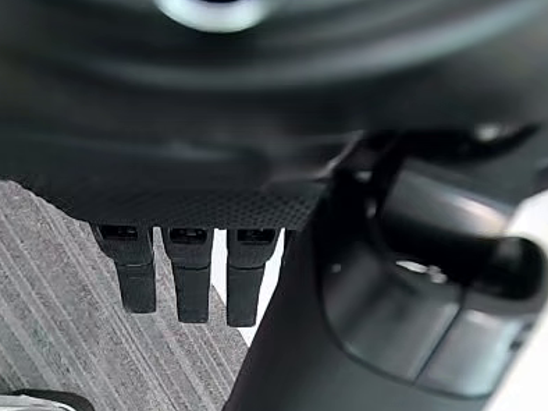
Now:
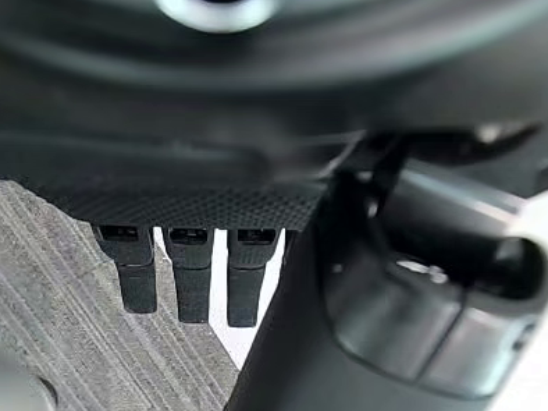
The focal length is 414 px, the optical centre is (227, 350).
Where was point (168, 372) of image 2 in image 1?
[206, 397]
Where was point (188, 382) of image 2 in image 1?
hidden
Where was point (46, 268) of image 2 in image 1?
[94, 287]
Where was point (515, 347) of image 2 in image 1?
on the gripper
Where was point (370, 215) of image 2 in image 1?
on the gripper
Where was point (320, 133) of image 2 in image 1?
on the gripper
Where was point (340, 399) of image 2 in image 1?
on the gripper
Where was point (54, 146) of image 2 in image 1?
on the gripper
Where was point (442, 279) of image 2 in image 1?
on the gripper
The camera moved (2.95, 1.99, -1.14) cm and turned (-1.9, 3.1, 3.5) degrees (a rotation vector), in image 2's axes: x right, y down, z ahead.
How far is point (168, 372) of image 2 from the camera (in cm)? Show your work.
Match in image 1: (206, 397)
Lens distortion: small
Without the rotation = (206, 397) rotated by (1.9, -3.1, -3.5) degrees = (186, 385)
Parallax in x = 186 − 168 = 18 px
Pixels from centre = 186 − 227 = -41 px
Depth = (focal length × move right − pixels from centre × move ahead) / parallax = (414 × 2.95 − (-41) × (-1.14)) / 18 = (1221.3 − 46.74) / 18 = 1174.56 / 18 = 65.3 cm
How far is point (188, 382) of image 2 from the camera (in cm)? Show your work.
Match in image 1: hidden, so can't triangulate
Depth by eye ≈ 66.4 cm
